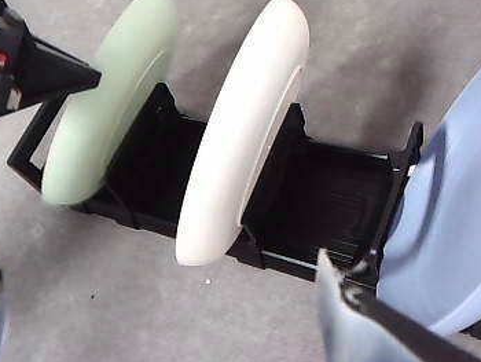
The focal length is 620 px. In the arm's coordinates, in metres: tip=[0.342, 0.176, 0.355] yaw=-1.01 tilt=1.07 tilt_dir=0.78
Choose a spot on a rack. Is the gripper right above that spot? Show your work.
Rack: pixel (320, 201)
Where the gripper would land: below the picture
Error right in the picture: about 0.017 m
Error up in the picture: about 0.216 m
Picture right, in the arm's axes = (cos(yaw), sin(yaw)) = (cos(-1.01), sin(-1.01)) = (0.532, -0.847)
Picture up, in the arm's axes = (-sin(yaw), cos(yaw)) = (0.847, 0.532)
Move = error right * picture right + error up * picture up = 0.017 * (0.532, -0.847) + 0.216 * (0.847, 0.532) = (0.192, 0.101) m
New position = tip + move = (0.342, 0.176) + (0.192, 0.101) = (0.534, 0.277) m
Distance to move = sqrt(0.192^2 + 0.101^2) = 0.217 m
Lined up (within 0.02 m)? 0.217 >= 0.02, so no
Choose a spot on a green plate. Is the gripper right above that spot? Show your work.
Green plate: pixel (116, 99)
Where the gripper would land: below the picture
Error right in the picture: about -0.104 m
Error up in the picture: about 0.245 m
Picture right, in the arm's axes = (cos(yaw), sin(yaw)) = (cos(-1.01), sin(-1.01)) = (0.532, -0.847)
Picture up, in the arm's axes = (-sin(yaw), cos(yaw)) = (0.847, 0.532)
Move = error right * picture right + error up * picture up = -0.104 * (0.532, -0.847) + 0.245 * (0.847, 0.532) = (0.152, 0.218) m
New position = tip + move = (0.342, 0.176) + (0.152, 0.218) = (0.494, 0.394) m
Distance to move = sqrt(0.152^2 + 0.218^2) = 0.266 m
Lined up (within 0.02 m)? 0.266 >= 0.02, so no
